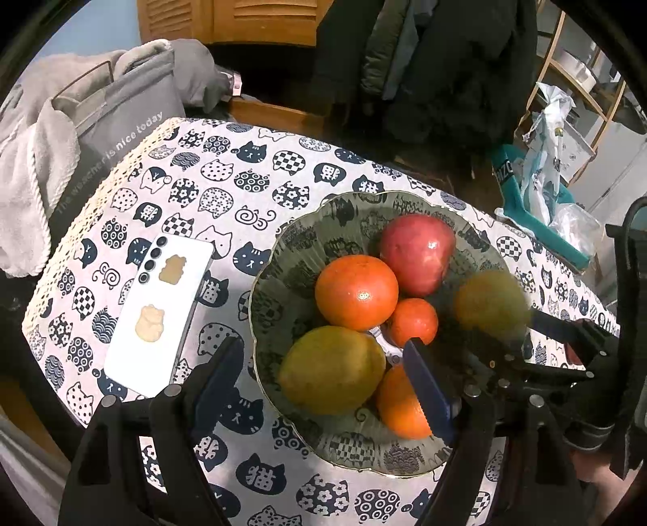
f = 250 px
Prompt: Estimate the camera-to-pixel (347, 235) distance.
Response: 25.7 centimetres.

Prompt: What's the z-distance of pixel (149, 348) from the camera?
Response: The camera is 17.1 centimetres from pixel (149, 348).

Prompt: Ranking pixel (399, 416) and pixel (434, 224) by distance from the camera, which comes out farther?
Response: Pixel (434, 224) is farther.

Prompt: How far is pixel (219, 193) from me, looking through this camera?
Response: Around 25.7 centimetres.

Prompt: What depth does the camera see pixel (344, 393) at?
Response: Looks like 14.1 centimetres.

